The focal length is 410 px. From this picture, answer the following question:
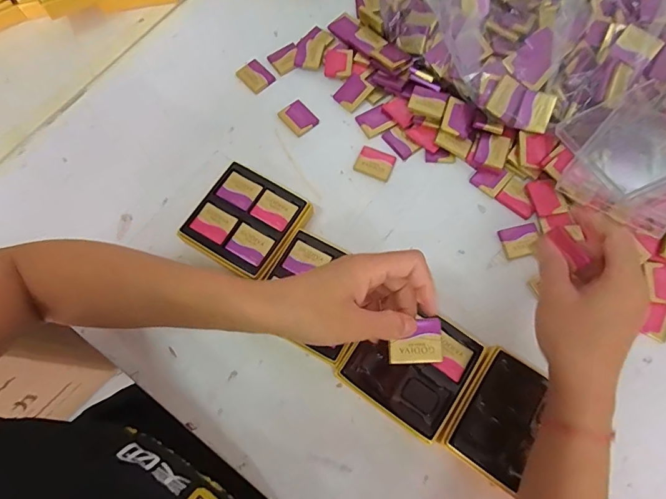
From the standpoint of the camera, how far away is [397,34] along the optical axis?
481 mm

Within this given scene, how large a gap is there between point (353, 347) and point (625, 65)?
0.384 m

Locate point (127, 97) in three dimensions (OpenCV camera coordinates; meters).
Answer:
(-0.251, -0.185, 0.503)

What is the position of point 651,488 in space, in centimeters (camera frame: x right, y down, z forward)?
(26.6, 20.0, 34.5)

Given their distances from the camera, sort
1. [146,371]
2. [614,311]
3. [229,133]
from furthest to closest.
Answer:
[229,133] > [146,371] > [614,311]

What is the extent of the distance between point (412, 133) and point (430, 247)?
0.133 metres

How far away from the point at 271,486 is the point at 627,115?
0.501 m

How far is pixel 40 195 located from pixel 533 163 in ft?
1.777

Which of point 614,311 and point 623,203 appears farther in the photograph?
point 623,203

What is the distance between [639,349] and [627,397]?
46 mm

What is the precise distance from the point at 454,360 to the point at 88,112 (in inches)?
19.49

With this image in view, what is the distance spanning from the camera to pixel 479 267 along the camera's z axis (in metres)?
0.413

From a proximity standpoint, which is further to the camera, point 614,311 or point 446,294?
point 446,294

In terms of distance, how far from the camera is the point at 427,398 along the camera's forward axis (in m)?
0.354

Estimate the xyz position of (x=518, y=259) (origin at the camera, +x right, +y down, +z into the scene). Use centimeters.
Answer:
(18.7, 1.0, 41.6)

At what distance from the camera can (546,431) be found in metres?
0.280

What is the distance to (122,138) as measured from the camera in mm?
488

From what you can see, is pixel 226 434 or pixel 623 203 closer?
pixel 226 434

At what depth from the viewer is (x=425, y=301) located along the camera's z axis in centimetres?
29.8

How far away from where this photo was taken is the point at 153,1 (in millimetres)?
540

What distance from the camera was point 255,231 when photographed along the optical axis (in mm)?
406

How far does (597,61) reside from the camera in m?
0.426

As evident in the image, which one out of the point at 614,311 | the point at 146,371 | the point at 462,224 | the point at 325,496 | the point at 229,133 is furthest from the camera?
the point at 229,133
